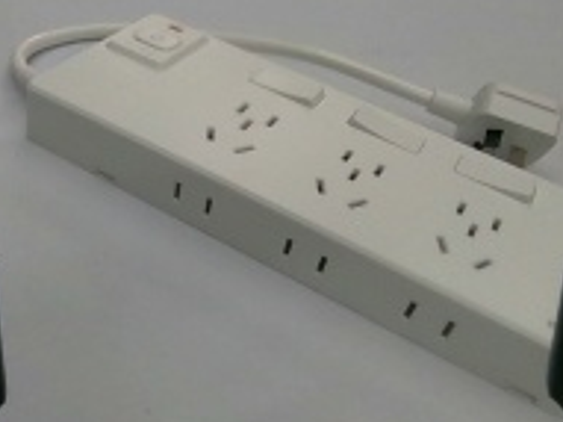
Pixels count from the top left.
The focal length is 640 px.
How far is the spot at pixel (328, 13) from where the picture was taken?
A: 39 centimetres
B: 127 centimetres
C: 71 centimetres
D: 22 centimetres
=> A
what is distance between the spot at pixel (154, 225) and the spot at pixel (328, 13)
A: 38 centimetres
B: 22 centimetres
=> B
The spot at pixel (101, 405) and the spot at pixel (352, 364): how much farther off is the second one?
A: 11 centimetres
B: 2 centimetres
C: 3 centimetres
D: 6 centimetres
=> C
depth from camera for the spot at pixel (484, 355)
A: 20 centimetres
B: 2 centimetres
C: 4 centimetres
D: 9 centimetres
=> A
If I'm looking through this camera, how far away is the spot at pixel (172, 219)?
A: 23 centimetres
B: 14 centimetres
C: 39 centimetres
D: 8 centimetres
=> A
